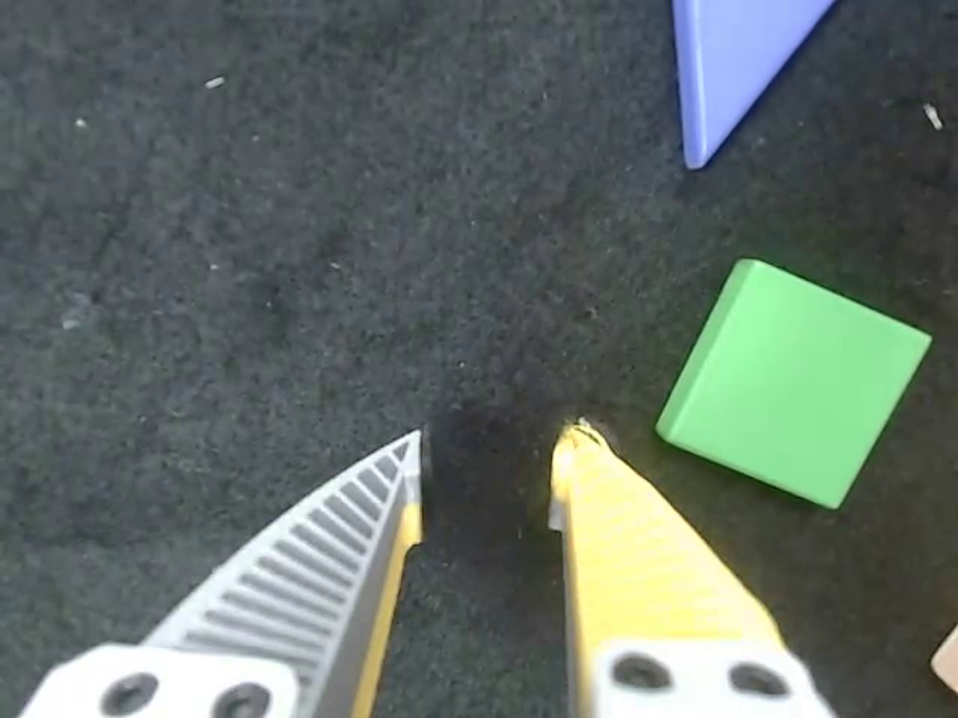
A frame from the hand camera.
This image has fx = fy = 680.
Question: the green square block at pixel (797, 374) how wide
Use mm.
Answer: 39 mm

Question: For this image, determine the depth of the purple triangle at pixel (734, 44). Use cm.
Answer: 12.4 cm

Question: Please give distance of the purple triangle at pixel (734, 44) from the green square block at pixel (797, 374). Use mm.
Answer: 62 mm

